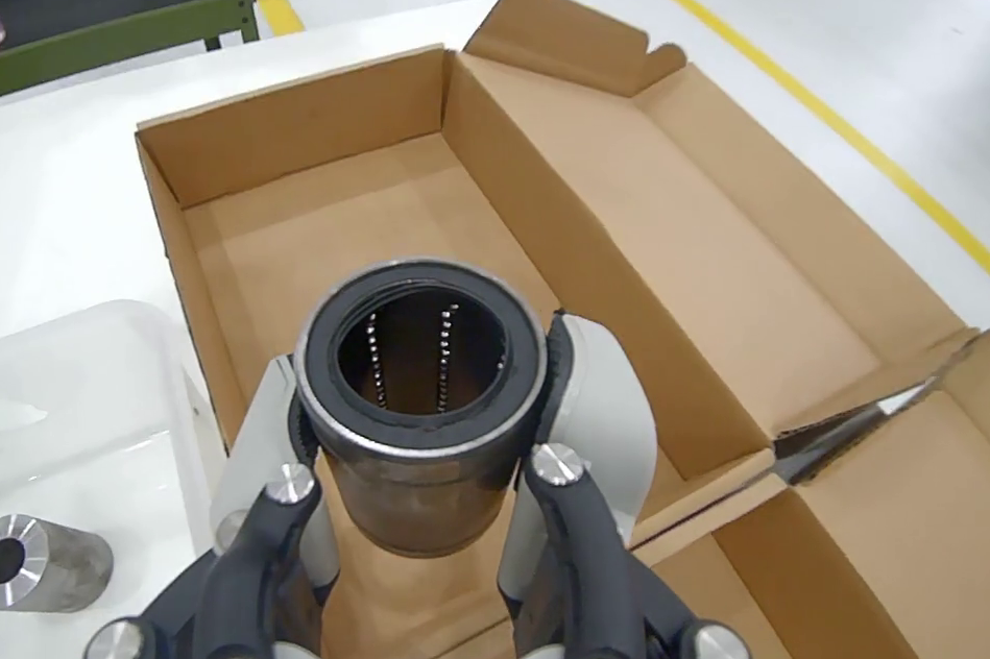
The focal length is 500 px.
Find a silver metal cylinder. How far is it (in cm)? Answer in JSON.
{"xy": [37, 564], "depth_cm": 19.4}
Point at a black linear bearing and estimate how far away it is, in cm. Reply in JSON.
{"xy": [421, 442], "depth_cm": 9.6}
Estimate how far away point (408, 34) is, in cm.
44.9
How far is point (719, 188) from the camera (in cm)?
39.1
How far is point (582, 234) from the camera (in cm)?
27.7
